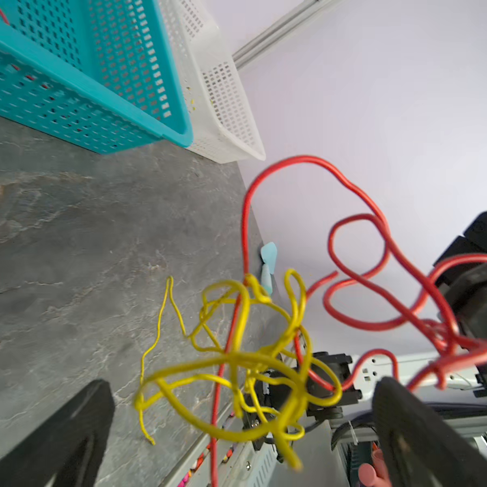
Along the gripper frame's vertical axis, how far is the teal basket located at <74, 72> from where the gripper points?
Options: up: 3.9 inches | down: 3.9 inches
up: 3.9 inches

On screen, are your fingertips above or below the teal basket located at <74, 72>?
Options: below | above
below

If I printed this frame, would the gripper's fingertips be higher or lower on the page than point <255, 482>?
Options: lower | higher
higher

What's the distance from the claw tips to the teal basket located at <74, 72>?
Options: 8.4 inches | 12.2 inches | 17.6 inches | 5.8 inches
8.4 inches

